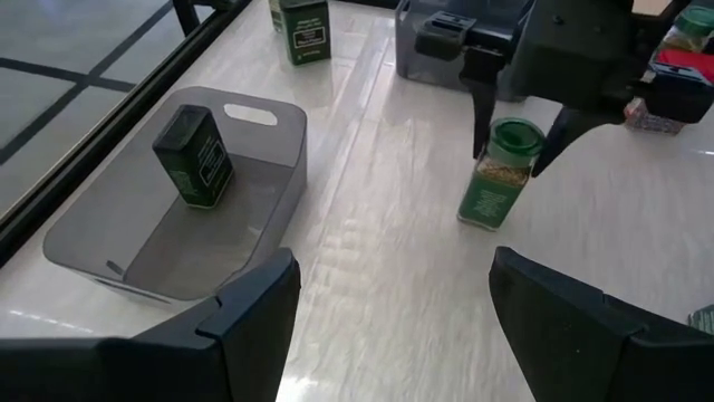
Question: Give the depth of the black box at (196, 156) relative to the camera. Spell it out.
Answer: thirty-five centimetres

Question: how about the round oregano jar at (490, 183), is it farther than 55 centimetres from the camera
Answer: nope

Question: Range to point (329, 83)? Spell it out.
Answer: fifty-two centimetres

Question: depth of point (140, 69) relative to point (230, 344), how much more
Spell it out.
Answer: two hundred eight centimetres

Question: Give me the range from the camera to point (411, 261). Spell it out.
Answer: thirty-five centimetres

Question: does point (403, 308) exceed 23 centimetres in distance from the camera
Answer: yep

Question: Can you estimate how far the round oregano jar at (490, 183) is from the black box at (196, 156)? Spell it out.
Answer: twenty-eight centimetres

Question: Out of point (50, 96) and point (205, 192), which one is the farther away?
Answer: point (50, 96)

